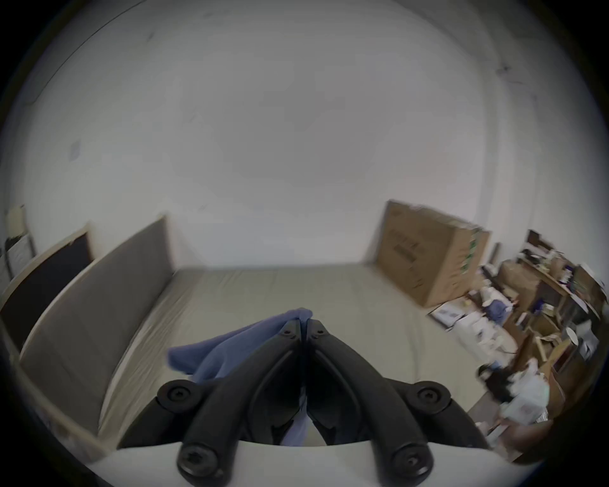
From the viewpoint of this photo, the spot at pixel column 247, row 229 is 1092 millimeters away.
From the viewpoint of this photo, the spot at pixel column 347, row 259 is 1333 millimeters away.
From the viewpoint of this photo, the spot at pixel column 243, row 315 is 763 millimeters away.
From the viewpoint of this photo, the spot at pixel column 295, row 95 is 824 millimeters away.
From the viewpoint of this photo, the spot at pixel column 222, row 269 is 1116 millimeters away.
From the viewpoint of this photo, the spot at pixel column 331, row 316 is 812 millimeters away.
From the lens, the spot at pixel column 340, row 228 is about 1223 millimeters away.
